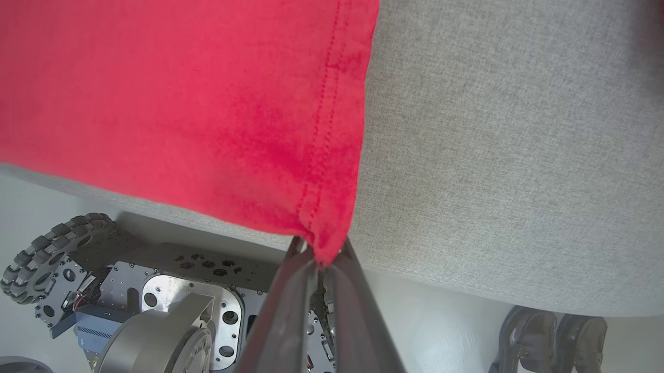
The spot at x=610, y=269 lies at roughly 14.7 cm from the camera.
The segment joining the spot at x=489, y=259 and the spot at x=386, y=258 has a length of 6.1 cm.
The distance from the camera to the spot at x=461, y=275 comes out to 15.6 cm.
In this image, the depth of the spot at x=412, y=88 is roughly 13.2 cm.
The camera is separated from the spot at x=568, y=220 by 14.2 cm.
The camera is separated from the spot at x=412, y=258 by 15.6 cm.
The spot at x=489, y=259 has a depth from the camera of 15.2 cm.
